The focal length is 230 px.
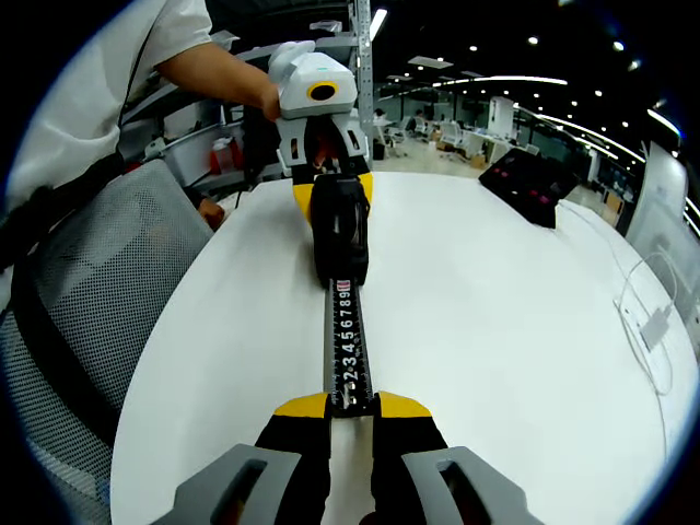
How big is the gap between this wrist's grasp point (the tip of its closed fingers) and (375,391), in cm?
1.6

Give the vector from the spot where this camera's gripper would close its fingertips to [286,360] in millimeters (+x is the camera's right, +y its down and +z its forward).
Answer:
(-51, -4, 24)

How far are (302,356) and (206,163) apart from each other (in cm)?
135.5

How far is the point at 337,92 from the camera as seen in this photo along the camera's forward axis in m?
0.16

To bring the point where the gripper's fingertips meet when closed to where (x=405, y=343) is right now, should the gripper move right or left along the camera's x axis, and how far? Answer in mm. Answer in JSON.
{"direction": "right", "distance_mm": 33}

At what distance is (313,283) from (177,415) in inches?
6.43

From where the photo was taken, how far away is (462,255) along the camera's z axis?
0.24 metres

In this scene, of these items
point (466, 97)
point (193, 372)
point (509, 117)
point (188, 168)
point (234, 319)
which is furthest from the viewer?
point (466, 97)

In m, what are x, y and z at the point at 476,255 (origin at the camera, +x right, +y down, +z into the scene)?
(0.140, -0.026, 0.237)

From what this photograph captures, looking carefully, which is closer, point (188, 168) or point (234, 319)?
point (234, 319)

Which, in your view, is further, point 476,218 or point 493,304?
point 476,218

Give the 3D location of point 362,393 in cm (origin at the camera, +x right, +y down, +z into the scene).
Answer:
(0.5, 6.4, 11.7)

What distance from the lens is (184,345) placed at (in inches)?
5.98

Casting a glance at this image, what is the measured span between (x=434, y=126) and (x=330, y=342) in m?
5.33

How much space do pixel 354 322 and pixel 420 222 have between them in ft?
0.62

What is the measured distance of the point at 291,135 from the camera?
0.21 meters

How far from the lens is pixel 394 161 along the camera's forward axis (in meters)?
3.12

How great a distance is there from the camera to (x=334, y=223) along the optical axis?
0.584 feet

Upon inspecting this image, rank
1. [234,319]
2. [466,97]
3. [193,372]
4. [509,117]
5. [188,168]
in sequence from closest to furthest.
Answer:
1. [193,372]
2. [234,319]
3. [188,168]
4. [509,117]
5. [466,97]

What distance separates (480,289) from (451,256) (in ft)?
0.17

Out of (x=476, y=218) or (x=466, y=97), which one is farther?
(x=466, y=97)

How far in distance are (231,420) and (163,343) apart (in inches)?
4.10

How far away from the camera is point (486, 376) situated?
0.444 ft

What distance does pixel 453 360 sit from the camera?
148 millimetres

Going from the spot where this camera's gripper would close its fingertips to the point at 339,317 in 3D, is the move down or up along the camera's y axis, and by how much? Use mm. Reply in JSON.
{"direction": "up", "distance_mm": 34}

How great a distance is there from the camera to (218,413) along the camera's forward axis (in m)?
0.12

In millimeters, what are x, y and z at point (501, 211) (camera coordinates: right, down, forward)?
(259, -117, 334)
